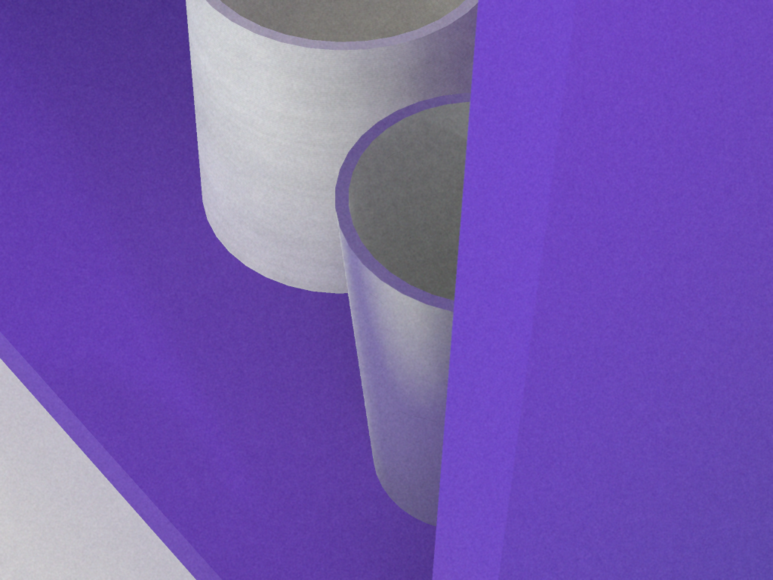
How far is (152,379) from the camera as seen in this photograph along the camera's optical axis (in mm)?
483

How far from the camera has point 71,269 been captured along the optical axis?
1.664ft

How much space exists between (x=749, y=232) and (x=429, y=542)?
18.4 cm

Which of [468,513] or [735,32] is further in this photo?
[468,513]

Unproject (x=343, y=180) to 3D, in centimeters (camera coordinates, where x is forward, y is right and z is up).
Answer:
(39.6, -1.0, 2.4)

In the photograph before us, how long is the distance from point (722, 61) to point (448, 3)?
26.7 centimetres

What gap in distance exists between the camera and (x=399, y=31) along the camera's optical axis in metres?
0.529

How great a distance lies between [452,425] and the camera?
294 mm

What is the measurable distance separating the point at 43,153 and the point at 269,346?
3.98 inches

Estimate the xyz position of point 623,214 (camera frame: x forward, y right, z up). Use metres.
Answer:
(0.255, 0.034, 0.011)

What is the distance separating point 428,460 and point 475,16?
11.2cm

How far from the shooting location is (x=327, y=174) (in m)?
0.467

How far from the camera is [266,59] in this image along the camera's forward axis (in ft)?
1.448

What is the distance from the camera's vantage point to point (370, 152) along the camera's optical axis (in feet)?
1.330

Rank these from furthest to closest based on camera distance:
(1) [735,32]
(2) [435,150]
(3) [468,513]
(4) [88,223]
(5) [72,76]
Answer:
(5) [72,76] > (4) [88,223] > (2) [435,150] > (3) [468,513] > (1) [735,32]

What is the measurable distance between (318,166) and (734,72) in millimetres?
225

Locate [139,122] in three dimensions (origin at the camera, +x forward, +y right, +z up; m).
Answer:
(0.546, -0.075, 0.051)

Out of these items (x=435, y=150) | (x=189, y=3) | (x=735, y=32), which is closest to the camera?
(x=735, y=32)

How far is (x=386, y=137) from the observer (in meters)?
0.408

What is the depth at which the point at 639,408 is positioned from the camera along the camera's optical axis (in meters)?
0.305

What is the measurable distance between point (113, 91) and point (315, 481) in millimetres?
158

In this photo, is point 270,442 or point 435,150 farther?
point 270,442
